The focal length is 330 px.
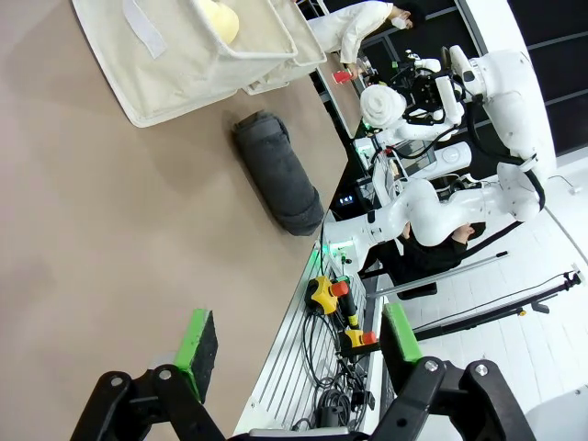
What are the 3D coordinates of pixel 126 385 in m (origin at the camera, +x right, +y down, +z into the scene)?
(-0.052, 0.050, 0.087)

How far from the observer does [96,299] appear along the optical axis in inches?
9.21

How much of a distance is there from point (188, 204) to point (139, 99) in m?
0.133

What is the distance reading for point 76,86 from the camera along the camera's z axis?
0.863 ft

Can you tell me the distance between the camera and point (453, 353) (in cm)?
244.2

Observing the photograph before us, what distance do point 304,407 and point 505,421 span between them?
71.1 cm

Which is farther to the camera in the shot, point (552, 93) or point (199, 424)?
point (552, 93)

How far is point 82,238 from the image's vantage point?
0.783ft

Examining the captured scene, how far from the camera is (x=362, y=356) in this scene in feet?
3.370

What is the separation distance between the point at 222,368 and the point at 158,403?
0.872ft

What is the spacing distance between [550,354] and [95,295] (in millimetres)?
2880

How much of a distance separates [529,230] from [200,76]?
12.870 feet

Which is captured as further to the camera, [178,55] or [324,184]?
[324,184]

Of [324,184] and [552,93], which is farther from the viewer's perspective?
[552,93]

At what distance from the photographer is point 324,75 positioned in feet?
6.731

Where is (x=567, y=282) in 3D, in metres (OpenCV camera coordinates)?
(0.643, 0.133, 0.583)

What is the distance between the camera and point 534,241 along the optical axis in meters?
2.916

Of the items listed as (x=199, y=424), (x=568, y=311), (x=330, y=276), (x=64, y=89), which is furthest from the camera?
(x=568, y=311)

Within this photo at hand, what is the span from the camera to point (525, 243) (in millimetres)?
2983

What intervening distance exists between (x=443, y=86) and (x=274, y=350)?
61.3cm

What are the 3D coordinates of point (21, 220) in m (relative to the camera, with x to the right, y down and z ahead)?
(-0.205, -0.004, 0.191)

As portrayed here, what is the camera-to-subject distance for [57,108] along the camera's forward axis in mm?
239

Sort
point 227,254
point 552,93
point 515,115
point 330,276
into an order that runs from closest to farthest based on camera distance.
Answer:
point 227,254 → point 515,115 → point 330,276 → point 552,93
